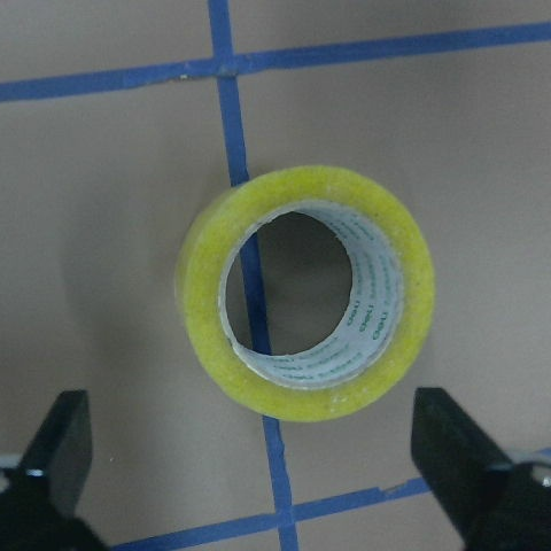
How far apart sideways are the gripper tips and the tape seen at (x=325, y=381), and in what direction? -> Right by 36 mm.
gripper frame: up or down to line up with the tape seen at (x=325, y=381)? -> Down.
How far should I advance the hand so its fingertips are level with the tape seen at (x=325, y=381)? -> 72 mm.
